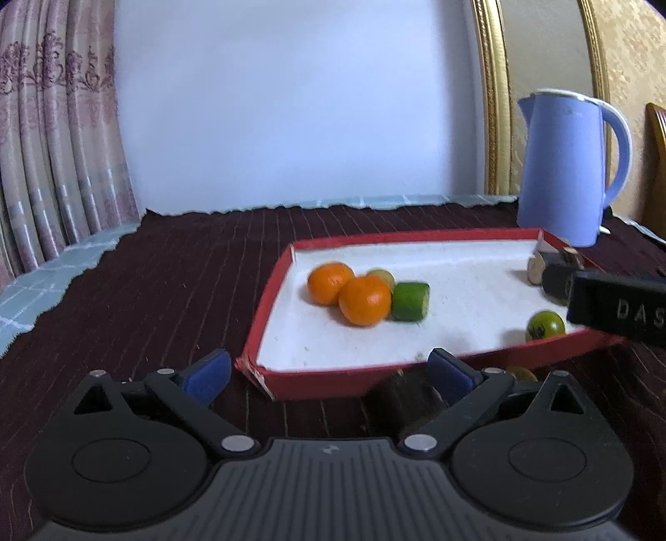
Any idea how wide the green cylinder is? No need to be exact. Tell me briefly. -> The width of the green cylinder is 1 in.
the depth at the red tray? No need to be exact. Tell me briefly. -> The red tray lies at roughly 9 in from the camera.
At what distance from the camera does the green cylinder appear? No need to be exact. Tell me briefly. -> The green cylinder has a depth from the camera of 9 in.
